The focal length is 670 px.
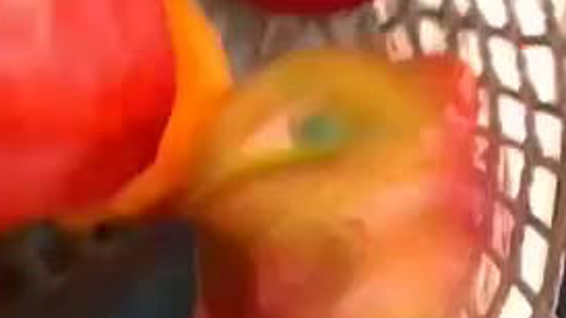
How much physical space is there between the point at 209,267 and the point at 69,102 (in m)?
0.046

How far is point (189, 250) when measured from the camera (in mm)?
102

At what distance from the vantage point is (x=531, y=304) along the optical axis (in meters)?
0.263

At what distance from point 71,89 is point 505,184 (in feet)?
0.668

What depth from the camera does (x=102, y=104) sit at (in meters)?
0.133

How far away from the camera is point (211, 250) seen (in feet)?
0.486

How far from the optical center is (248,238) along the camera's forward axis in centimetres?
14.3

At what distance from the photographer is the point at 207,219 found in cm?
15.0

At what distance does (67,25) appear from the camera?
0.129 metres

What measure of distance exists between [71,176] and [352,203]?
0.184 feet

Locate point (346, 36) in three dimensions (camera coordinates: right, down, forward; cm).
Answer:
(2.9, -5.5, 30.0)

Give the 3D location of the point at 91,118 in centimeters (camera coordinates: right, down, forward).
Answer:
(-3.6, -0.8, 13.2)

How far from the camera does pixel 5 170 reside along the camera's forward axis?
0.130 meters

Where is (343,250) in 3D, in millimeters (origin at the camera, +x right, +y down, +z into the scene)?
(13, 19, 138)

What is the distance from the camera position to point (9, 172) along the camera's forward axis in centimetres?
13.0

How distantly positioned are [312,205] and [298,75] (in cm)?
3.7
